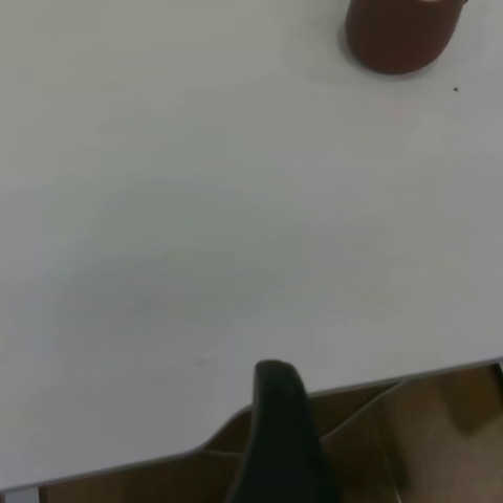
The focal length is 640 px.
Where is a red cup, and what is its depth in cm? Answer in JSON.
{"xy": [397, 38], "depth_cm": 54.2}
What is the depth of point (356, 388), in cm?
46.5
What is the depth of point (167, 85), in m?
0.58
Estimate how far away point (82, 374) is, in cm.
46.5
